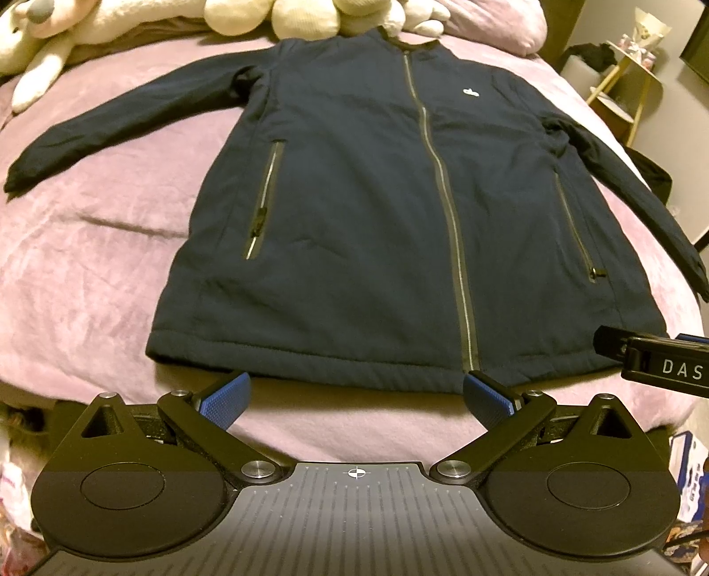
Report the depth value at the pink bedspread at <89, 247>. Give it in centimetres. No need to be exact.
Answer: Roughly 26 centimetres.
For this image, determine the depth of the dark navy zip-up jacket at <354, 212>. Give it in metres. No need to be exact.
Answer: Roughly 0.29 metres.
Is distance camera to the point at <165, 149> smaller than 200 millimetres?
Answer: No.
